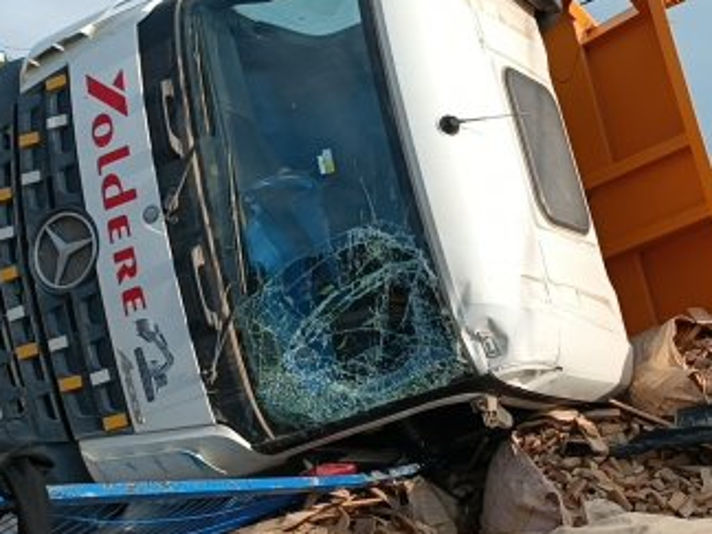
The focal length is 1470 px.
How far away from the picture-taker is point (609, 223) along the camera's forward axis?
17.1ft

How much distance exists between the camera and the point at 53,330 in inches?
167

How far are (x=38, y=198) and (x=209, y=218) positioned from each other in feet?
1.78

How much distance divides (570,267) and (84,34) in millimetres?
1626

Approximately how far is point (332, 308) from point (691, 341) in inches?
56.7

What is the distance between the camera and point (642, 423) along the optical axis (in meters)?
4.45

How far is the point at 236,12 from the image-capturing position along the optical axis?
4.42 metres

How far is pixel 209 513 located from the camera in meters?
4.05

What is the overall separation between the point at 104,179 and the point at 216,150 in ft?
1.08

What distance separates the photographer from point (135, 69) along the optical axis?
4330mm

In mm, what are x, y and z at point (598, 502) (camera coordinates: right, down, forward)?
(635, 616, 3830)

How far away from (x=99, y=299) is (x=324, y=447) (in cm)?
76

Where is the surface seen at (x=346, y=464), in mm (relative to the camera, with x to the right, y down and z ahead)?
(-28, 572, 4274)

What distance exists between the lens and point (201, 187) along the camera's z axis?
4.17m

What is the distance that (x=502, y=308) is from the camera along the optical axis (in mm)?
3980

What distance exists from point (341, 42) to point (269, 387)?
1.02 meters

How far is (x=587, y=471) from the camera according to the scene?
162 inches

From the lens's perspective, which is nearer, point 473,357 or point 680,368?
point 473,357

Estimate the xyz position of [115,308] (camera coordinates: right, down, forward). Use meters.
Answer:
(-0.67, 0.12, 4.17)
